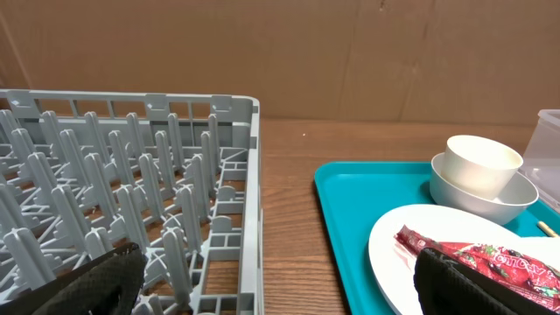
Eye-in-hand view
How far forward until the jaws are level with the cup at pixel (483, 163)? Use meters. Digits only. 0.228
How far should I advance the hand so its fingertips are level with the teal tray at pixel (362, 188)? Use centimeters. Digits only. 27.6
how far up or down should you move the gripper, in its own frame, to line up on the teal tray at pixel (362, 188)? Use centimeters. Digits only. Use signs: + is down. +14.6
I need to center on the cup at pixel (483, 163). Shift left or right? right
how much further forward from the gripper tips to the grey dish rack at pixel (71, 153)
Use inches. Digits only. 9.0
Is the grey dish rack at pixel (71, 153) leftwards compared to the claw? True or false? True.
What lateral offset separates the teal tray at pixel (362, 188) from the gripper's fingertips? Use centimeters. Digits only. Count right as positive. +11.7
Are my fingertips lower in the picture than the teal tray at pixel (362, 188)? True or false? True.
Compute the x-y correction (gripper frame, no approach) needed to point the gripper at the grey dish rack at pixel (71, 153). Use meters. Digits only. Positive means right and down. -0.245, +0.068
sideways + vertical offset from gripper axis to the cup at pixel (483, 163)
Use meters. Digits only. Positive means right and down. +0.241, +0.080
